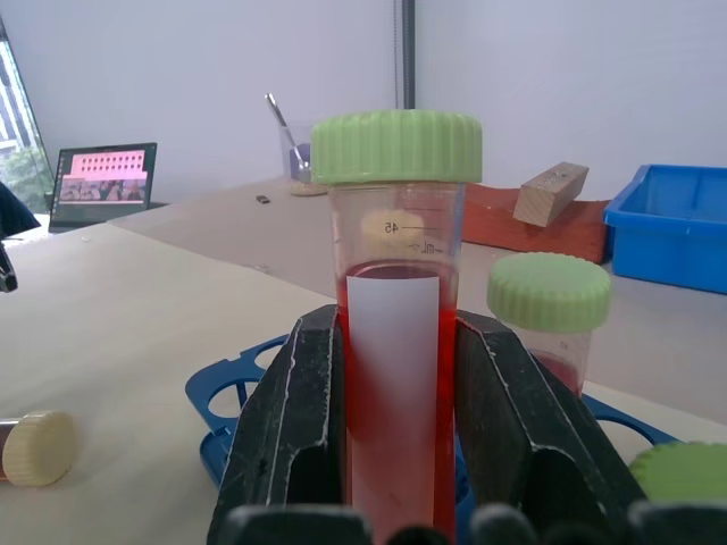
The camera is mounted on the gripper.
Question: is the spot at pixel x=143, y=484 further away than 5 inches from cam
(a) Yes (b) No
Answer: a

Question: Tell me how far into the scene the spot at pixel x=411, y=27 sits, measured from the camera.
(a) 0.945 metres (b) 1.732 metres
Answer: a

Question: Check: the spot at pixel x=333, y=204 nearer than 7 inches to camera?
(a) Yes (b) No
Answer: a

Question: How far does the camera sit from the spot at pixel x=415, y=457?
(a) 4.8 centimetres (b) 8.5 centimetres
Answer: b

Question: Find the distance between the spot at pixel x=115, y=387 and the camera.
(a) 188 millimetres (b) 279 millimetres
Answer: b

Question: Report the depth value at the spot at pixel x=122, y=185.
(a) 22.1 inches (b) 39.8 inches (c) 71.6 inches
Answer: b

